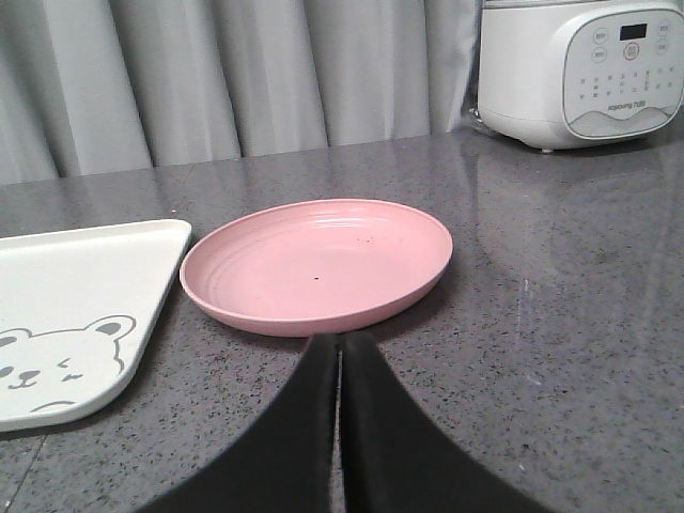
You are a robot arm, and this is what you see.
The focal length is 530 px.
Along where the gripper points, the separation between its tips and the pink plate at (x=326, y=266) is 28 cm.
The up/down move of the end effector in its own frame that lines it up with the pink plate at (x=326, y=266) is 10 cm down.
